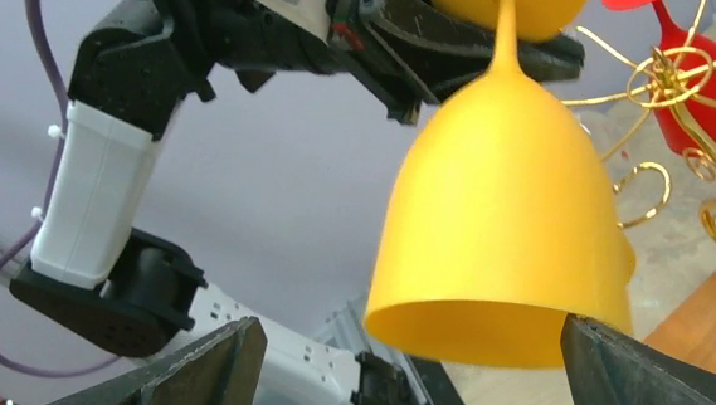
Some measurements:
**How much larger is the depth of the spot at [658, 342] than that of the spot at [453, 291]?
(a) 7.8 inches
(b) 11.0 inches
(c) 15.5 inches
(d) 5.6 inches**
c

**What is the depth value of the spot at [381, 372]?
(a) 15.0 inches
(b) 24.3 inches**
b

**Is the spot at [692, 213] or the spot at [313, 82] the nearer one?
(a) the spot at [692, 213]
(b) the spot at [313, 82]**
a

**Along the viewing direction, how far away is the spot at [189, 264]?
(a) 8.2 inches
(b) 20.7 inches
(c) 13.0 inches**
b

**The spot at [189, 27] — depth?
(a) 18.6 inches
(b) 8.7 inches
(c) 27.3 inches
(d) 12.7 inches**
d

